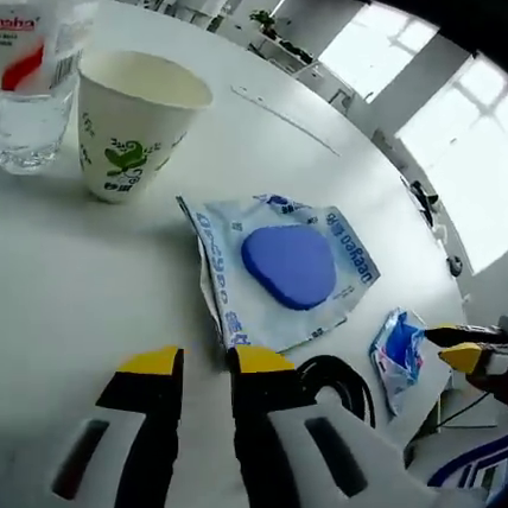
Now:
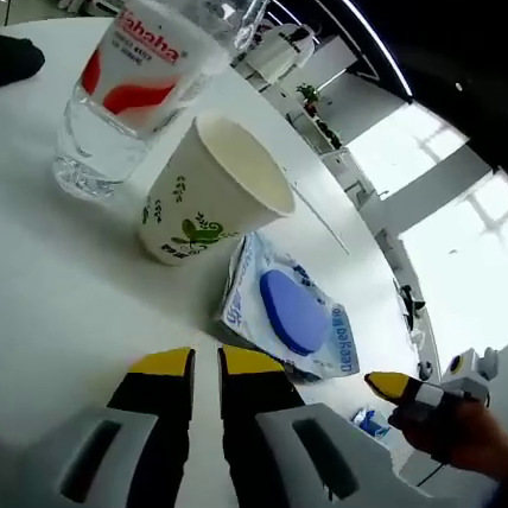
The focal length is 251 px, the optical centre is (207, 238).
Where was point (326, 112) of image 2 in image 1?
[288, 31]
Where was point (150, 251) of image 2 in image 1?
[98, 195]
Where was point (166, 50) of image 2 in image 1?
[24, 24]
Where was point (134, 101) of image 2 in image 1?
[21, 73]
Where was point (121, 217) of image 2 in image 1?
[68, 177]
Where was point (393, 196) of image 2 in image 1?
[379, 96]
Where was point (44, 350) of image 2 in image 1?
[20, 315]
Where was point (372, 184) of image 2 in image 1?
[353, 89]
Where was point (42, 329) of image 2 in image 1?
[15, 297]
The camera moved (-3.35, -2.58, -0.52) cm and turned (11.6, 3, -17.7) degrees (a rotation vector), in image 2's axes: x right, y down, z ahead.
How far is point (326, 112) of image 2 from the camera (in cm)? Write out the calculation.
Match in image 1: (288, 31)
Lens distortion: too large to triangulate
Depth by eye ≈ 478.1 cm
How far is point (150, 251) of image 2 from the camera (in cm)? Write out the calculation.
Match in image 1: (98, 195)
Lens distortion: too large to triangulate
Depth by eye ≈ 15.2 cm
